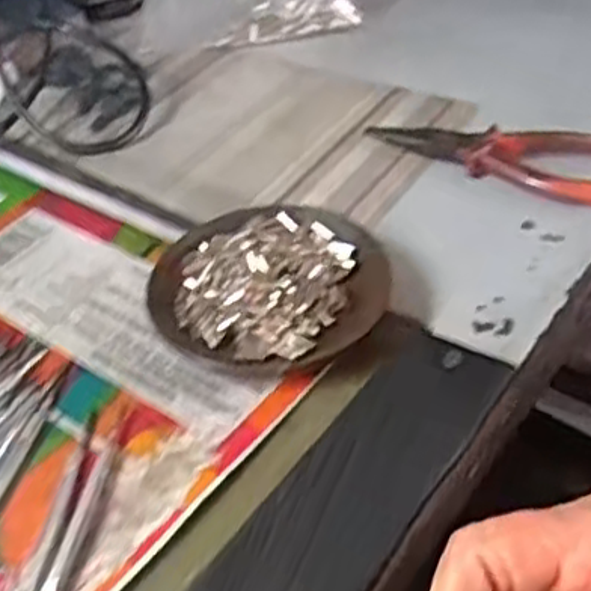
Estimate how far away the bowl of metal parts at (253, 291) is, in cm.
43.7
